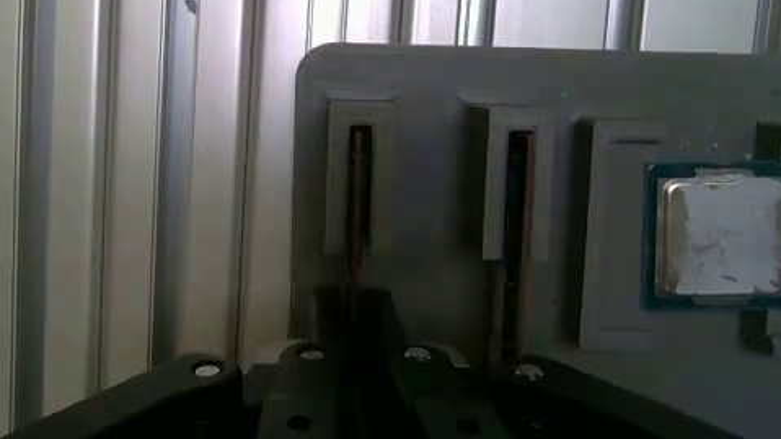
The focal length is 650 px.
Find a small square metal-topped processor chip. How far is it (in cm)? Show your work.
Position in the image: (718, 222)
Endpoints: (721, 165), (721, 304)
Size in the image = 304 - 165 = 139 px
Physical size ≈ 3.4 cm
Distance = focal length · physical size / size in the image = 650 · 3.4 / 139 = 15.9 cm
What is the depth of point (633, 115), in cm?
16.1
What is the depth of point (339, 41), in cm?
17.2
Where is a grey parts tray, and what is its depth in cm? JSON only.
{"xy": [602, 118], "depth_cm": 15.9}
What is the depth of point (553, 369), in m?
0.110
